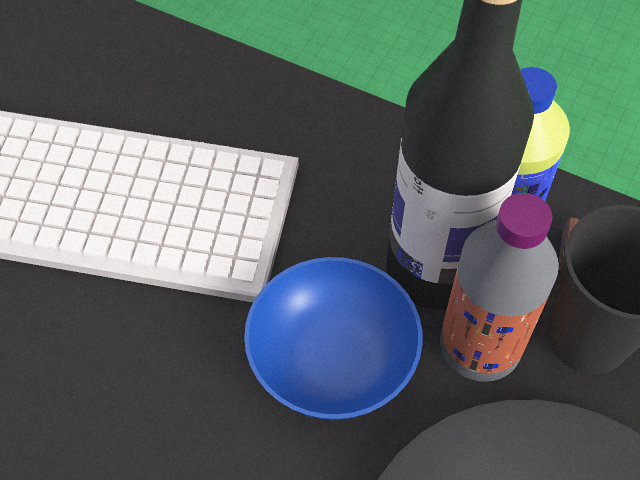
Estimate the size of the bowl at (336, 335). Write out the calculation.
True size ≈ 12.0 cm
Edges: (262, 385), (404, 290)
Apparent size = √((404 - 262)² + (385 - 290)²) = 171 px
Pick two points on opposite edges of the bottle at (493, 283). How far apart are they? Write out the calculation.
True size ≈ 5.7 cm
Edges: (456, 271), (545, 301)
Apparent size = √((545 - 456)² + (301 - 271)²) = 94 px
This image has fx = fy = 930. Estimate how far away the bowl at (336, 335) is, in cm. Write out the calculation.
Depth = focal length · true size / apparent size = 930 · 12.0 / 171 = 65.3 cm
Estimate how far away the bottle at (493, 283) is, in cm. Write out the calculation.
Depth = focal length · true size / apparent size = 930 · 5.7 / 94 = 56.4 cm
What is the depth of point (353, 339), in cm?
67.2
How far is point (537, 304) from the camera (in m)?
0.57
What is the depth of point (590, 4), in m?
1.82
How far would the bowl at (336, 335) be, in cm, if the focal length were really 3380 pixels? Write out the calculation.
Depth = focal length · true size / apparent size = 3380 · 12.0 / 171 = 237.2 cm
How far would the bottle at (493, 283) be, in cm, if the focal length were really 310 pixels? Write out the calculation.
Depth = focal length · true size / apparent size = 310 · 5.7 / 94 = 18.8 cm
